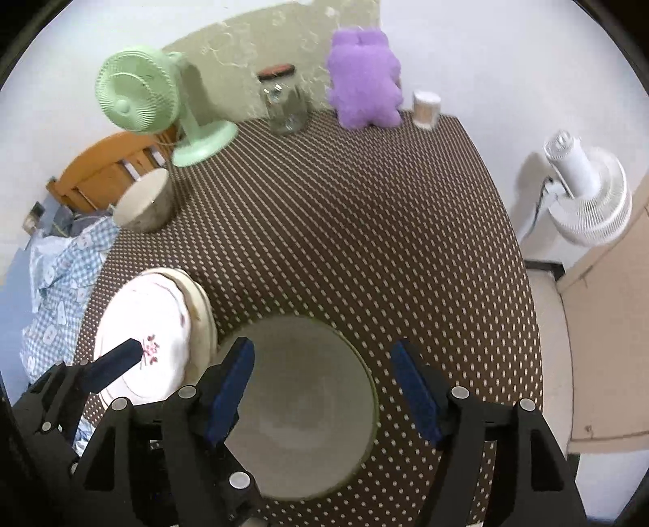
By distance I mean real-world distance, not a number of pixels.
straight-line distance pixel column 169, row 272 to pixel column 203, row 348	11.1 cm
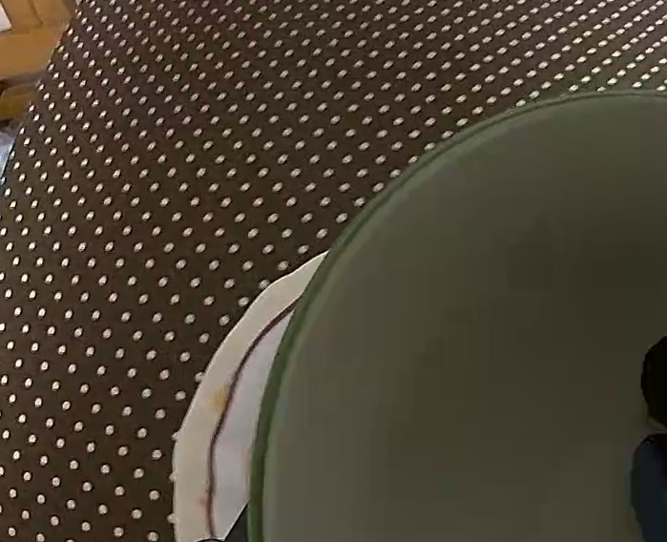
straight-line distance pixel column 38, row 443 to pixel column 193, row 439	9.9 cm
